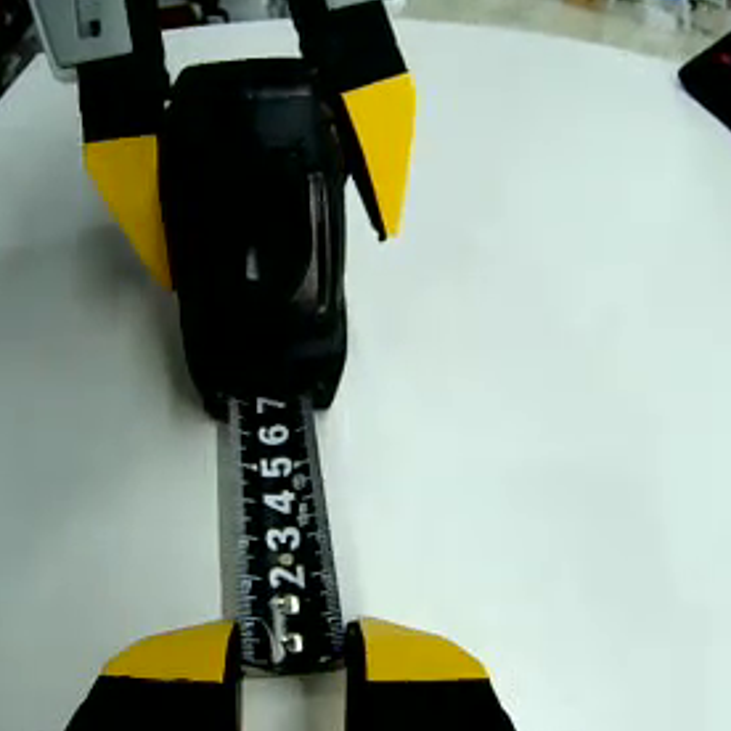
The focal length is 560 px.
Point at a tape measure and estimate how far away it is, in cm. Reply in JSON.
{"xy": [274, 499], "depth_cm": 13.7}
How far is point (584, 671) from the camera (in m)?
0.116
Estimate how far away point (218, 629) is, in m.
0.099
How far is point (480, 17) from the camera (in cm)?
235.8
